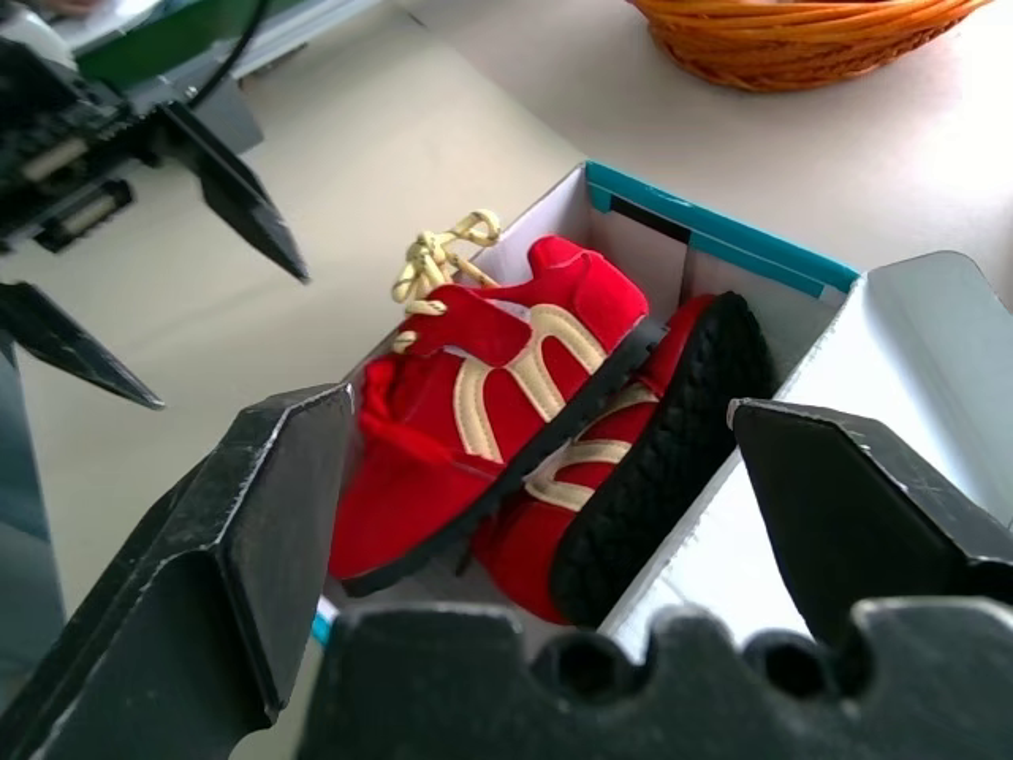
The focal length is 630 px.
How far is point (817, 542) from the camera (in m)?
0.079
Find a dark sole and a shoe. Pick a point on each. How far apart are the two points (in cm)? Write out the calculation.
Dark sole: at (684, 444), depth: about 23.6 cm
Shoe: at (595, 510), depth: about 22.4 cm
Gap in the image plane: about 4.2 cm
Depth gap = 23.6 - 22.4 = 1.2 cm
Total distance = sqrt(gap in the image plane^2 + depth gap^2) = sqrt(4.2^2 + 1.2^2) = 4.4 cm
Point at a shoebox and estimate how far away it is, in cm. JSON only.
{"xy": [673, 246], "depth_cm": 27.3}
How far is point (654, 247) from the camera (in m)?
0.281
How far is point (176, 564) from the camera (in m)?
0.056
